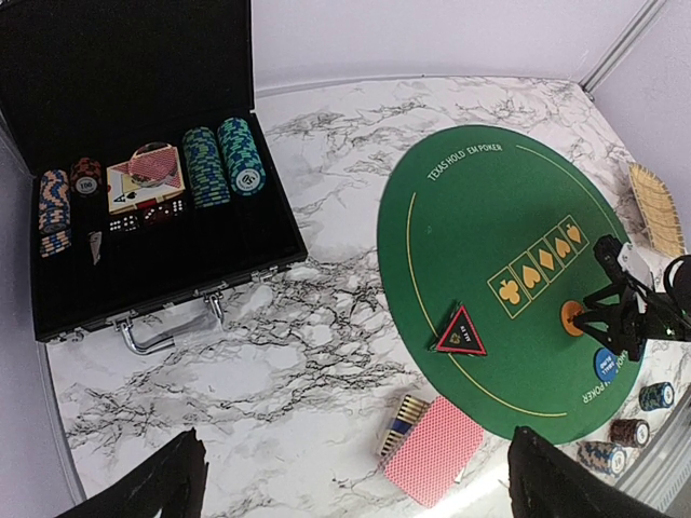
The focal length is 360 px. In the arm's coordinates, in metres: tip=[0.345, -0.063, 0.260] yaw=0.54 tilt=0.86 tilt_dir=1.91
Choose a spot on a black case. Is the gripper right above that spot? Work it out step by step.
Black case: at (104, 78)
Where the gripper would land: (298, 425)
Error right in the picture ≈ -0.237 m
Error up in the picture ≈ 0.314 m
Picture right, in the arm's axes = (cos(yaw), sin(yaw)) = (cos(0.54), sin(0.54)) = (0.858, 0.514)
Picture up, in the arm's axes = (-sin(yaw), cos(yaw)) = (-0.514, 0.858)
Move = error right × picture right + error up × picture up = -0.237 × (0.858, 0.514) + 0.314 × (-0.514, 0.858) = (-0.365, 0.148) m
Goal = tip + move = (0.345, -0.063) + (-0.365, 0.148) = (-0.020, 0.085) m
Distance to move = √((-0.365)² + 0.148²) = 0.394 m
Lined up (within 0.02 m)? 0.394 ≥ 0.02, so no
